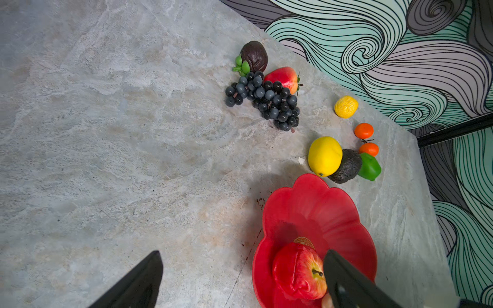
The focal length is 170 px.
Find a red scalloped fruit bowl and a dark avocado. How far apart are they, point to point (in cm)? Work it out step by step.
Red scalloped fruit bowl: at (312, 211), depth ≈ 33.7 cm
Dark avocado: at (351, 163), depth ≈ 36.8 cm
Offset across the image ≈ 13.0 cm
Depth offset = 36.8 − 33.7 = 3.1 cm
Straight-line distance = √(offset across the image² + depth offset²) = √(13.0² + 3.1²) = 13.4 cm
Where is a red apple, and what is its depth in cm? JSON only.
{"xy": [298, 264], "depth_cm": 23.0}
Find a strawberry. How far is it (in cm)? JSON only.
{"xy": [285, 74], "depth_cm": 37.2}
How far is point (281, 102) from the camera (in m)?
0.336
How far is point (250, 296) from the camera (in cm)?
25.3
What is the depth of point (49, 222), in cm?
19.0
